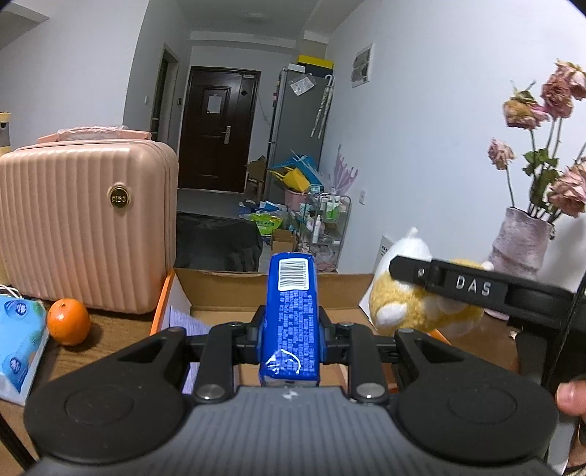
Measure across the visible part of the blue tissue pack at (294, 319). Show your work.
Physical span ≈ 2.4 cm
Edges: (264, 319), (318, 320)
Span in the image = √((318 - 264)² + (320 - 319)²) = 54 px
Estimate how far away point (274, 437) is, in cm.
4.4
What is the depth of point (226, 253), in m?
1.13
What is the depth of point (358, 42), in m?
1.85
